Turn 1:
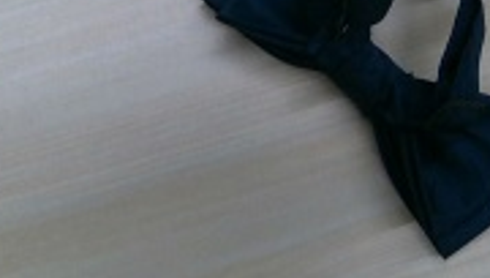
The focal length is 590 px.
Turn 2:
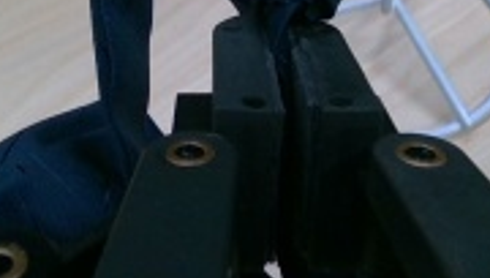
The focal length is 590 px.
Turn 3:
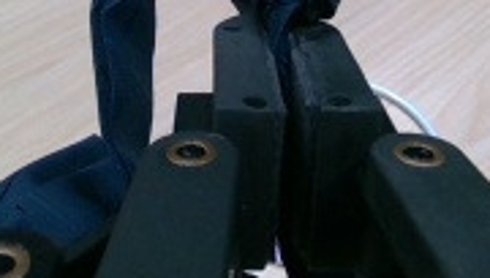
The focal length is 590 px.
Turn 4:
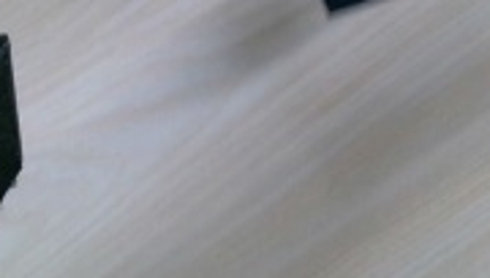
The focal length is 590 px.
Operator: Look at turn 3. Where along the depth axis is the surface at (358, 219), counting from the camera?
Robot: The surface at (358, 219) sits about 89 millimeters away.
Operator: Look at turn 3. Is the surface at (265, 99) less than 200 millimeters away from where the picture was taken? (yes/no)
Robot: yes
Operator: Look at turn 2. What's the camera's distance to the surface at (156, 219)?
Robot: That's 66 millimeters.
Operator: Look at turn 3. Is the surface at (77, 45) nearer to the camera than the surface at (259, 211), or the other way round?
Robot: Should be the surface at (259, 211).
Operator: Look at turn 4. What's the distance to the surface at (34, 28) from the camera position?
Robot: It's roughly 263 millimeters from the lens.
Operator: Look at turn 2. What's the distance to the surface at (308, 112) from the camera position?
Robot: Approximately 84 millimeters.
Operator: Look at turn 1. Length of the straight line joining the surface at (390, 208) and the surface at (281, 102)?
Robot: Just about 49 millimeters.
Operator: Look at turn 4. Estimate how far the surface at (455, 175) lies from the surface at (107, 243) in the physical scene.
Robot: That's roughly 137 millimeters.
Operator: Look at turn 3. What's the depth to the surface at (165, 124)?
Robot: The depth is 383 millimeters.
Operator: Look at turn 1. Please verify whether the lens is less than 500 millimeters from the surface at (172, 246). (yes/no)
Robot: yes
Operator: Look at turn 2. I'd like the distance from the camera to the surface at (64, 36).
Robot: The surface at (64, 36) sits about 328 millimeters away.
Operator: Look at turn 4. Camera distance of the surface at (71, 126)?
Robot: Somewhere near 248 millimeters.
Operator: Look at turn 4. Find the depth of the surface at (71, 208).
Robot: 239 millimeters.
